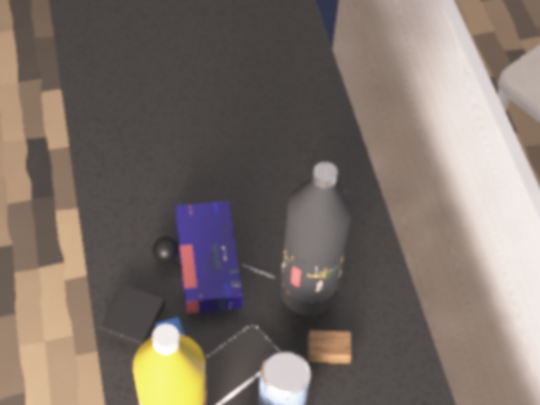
- How far apart, point to point, are the can at (284, 388) and the box at (209, 256), in feet?
- Approx. 0.9 feet.
- Between the point at (271, 234) and the bottle at (314, 242), how far is it, in feet?
- Approx. 0.8 feet.
- Work out how far the point at (271, 234) is from the camera's viewpoint. Measure in feet.
- Approx. 5.1 feet.
- What's the range from the camera to the box at (209, 256), in feet?
- Approx. 4.9 feet.
